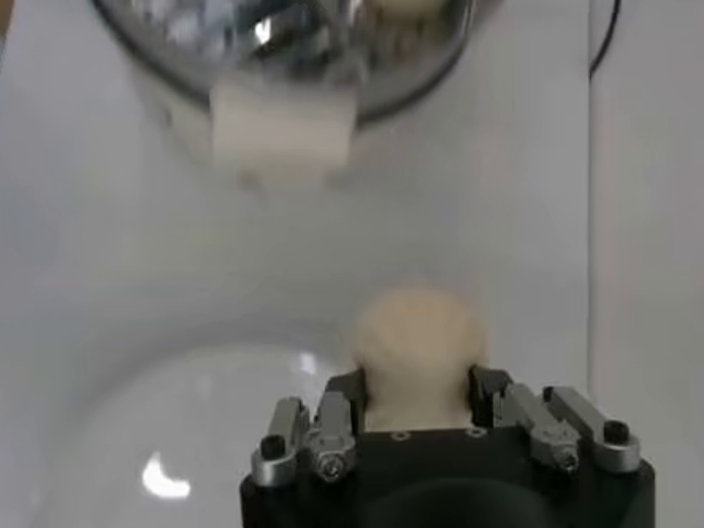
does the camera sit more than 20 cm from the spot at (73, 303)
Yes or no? Yes.
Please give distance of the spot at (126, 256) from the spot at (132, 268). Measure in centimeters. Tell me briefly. Somewhere around 1.2 cm.
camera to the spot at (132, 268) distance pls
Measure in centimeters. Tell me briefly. Maybe 47.1 cm.
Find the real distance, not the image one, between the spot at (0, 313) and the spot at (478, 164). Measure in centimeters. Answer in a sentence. That's roughly 46.4 cm.
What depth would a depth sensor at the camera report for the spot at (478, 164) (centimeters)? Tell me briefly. Estimated at 56.6 cm.
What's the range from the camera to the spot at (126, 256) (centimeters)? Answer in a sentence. The depth is 47.1 cm.
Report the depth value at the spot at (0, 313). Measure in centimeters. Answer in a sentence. That's 44.1 cm.
